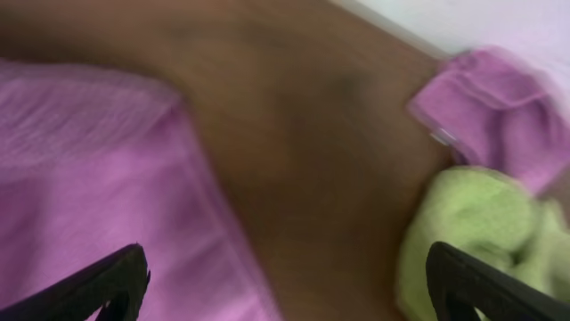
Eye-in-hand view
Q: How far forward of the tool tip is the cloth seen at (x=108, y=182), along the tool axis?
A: Estimated 6.0 centimetres.
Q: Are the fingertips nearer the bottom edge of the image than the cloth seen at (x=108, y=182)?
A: Yes.
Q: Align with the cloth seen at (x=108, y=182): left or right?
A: The cloth seen at (x=108, y=182)? left.
